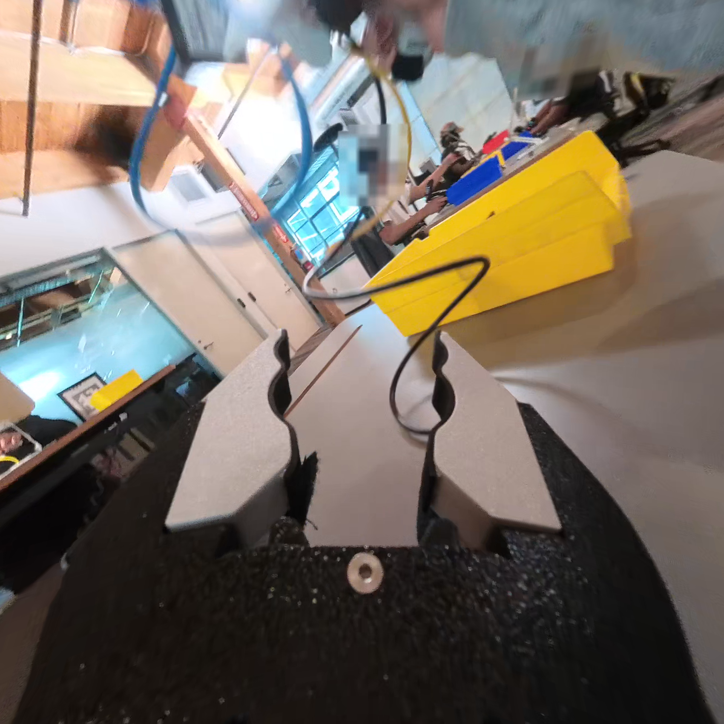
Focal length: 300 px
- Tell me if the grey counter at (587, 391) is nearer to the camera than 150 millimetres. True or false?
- False.
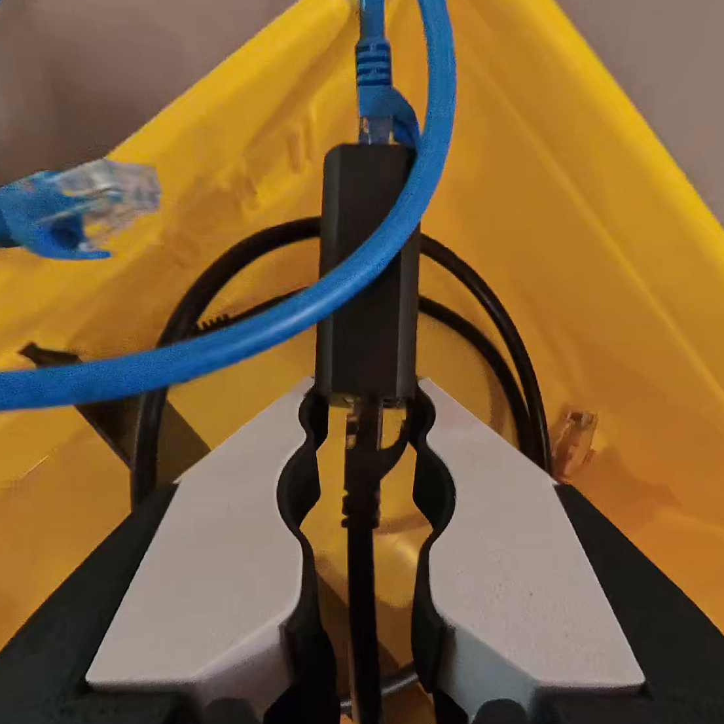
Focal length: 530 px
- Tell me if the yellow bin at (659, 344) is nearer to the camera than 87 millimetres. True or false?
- False.
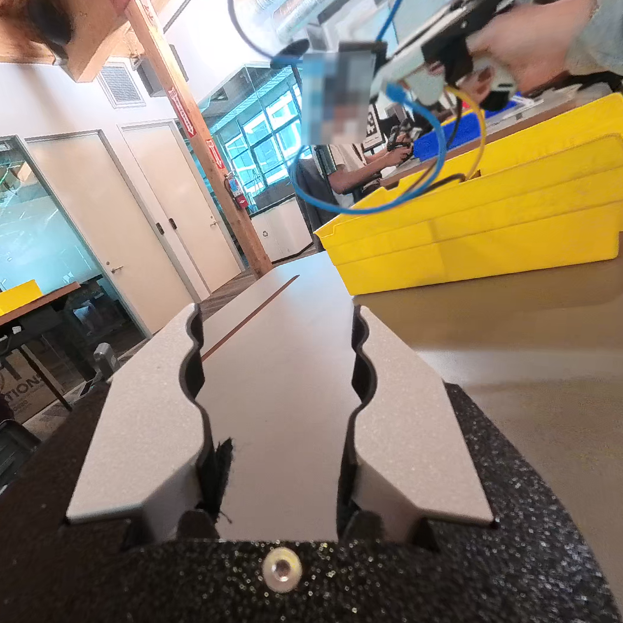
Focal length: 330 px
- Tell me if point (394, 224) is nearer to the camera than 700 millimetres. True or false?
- True.
